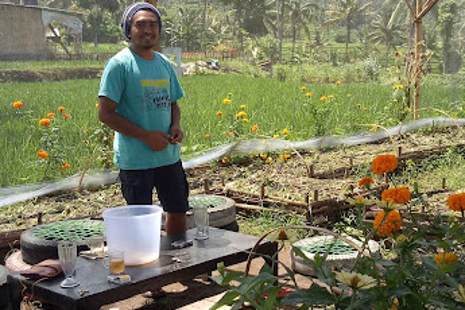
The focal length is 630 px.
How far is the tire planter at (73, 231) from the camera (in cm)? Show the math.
Endpoints: (19, 248), (104, 229)
True size ~ 39.9 cm
Size in the image = sqrt((104 - 19)**2 + (248 - 229)**2) = 87 px
Distance = focal length * true size / size in the image = 630 * 39.9 / 87 = 288.9 cm
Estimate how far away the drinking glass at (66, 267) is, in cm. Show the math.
Endpoints: (66, 241), (69, 288)
True size ~ 16.6 cm
Size in the image = sqrt((69 - 66)**2 + (288 - 241)**2) = 47 px
Distance = focal length * true size / size in the image = 630 * 16.6 / 47 = 222.5 cm
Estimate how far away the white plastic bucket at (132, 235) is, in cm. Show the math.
Endpoints: (132, 205), (132, 266)
True size ~ 22.9 cm
Size in the image = 266 - 205 = 61 px
Distance = focal length * true size / size in the image = 630 * 22.9 / 61 = 236.5 cm
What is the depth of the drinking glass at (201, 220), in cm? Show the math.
Endpoints: (201, 204), (201, 240)
True size ~ 16.3 cm
Size in the image = 240 - 204 = 36 px
Distance = focal length * true size / size in the image = 630 * 16.3 / 36 = 285.2 cm
